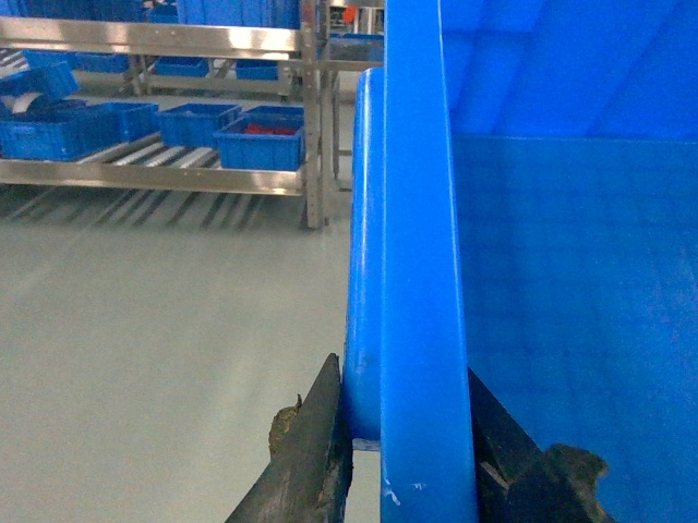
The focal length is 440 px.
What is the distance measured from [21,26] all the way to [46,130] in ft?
1.511

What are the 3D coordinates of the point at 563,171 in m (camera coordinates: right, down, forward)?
(0.132, -0.066, 0.291)

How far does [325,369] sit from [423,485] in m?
0.035

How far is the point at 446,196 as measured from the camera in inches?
3.45

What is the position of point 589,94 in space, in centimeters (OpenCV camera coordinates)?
(12.9, -10.1, 25.2)

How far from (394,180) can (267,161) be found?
1.796 metres

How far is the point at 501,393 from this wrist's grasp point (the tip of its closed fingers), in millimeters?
149

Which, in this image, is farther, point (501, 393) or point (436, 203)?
point (501, 393)

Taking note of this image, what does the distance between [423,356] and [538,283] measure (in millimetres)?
209

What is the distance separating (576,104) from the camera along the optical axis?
25.9 centimetres

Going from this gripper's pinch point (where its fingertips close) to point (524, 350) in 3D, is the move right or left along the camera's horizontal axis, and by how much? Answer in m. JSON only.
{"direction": "right", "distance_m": 0.080}

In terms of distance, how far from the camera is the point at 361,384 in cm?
8.6

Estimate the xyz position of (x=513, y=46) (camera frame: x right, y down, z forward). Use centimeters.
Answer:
(7.6, -11.3, 22.2)

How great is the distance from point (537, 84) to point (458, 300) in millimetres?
213

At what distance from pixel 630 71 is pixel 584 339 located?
146 mm

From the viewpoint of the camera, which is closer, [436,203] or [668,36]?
[436,203]

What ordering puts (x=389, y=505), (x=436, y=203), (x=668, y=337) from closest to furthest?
1. (x=389, y=505)
2. (x=436, y=203)
3. (x=668, y=337)

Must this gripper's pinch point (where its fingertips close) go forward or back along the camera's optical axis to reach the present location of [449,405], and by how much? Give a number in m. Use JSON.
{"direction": "back", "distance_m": 0.028}

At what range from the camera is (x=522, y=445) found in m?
0.071

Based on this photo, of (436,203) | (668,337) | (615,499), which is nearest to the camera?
(436,203)

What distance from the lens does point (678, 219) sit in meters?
0.279

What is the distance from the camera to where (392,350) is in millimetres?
76

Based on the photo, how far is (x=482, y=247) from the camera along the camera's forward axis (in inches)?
10.61

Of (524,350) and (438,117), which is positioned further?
(524,350)

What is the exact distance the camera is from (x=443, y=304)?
0.079 metres

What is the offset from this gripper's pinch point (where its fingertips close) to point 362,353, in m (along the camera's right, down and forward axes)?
(-0.008, -0.006, -0.012)

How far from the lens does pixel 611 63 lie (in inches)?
9.07
